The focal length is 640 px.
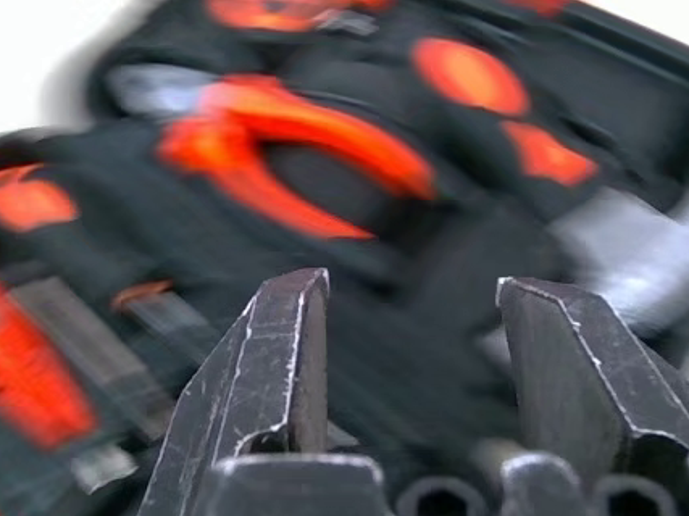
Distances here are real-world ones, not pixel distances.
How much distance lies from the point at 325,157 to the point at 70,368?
0.103 meters

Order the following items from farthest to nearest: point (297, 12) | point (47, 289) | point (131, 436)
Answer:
point (297, 12) → point (47, 289) → point (131, 436)

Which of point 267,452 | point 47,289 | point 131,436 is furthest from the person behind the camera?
point 47,289

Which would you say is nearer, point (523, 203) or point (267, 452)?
point (267, 452)

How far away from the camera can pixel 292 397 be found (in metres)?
0.065

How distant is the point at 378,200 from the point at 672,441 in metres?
0.148

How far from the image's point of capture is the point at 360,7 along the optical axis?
0.817 ft

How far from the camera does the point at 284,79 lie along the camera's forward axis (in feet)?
0.779

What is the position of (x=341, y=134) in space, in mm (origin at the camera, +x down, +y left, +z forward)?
(-41, 1, 212)

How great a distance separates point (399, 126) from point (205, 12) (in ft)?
0.345

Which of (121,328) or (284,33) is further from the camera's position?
(284,33)

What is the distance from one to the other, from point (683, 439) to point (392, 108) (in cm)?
17.0

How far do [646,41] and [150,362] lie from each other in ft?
0.604

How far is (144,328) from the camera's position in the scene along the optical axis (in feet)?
0.630

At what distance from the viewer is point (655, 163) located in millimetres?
186

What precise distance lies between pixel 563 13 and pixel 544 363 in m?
0.172

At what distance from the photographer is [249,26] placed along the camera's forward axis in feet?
0.824

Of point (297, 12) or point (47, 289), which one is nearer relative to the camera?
point (47, 289)

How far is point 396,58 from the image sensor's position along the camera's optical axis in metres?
0.228

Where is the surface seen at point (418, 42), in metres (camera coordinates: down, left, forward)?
(-0.077, -0.027, 0.231)

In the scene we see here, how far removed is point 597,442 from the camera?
0.221 feet

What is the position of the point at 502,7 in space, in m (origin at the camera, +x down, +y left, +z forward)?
(-0.089, -0.056, 0.225)

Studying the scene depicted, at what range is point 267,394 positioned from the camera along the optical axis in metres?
0.065
